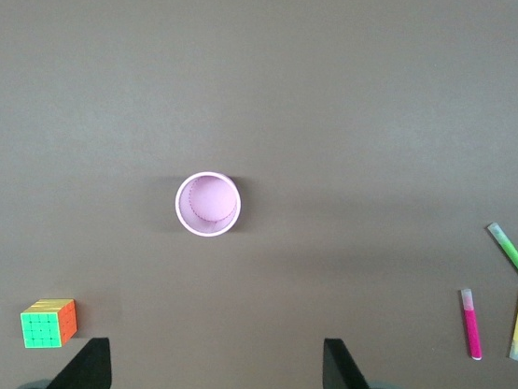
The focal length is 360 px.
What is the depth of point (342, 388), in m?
0.12
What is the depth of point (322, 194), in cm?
59.5
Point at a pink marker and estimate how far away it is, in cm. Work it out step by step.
Position in the image: (466, 293)
Endpoints: (466, 288), (476, 359)
Apparent span = sqrt((476 - 466)**2 + (359 - 288)**2) = 72 px
True span ~ 13.1 cm
Depth = focal length * true span / apparent span = 360 * 13.1 / 72 = 65.5 cm
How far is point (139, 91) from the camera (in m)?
0.57
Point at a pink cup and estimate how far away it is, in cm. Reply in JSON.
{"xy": [206, 201], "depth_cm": 59.2}
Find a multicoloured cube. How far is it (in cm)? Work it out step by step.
Position in the image: (49, 325)
Endpoints: (49, 299), (49, 347)
Apparent span = 347 - 299 = 48 px
True span ~ 7.9 cm
Depth = focal length * true span / apparent span = 360 * 7.9 / 48 = 59.2 cm
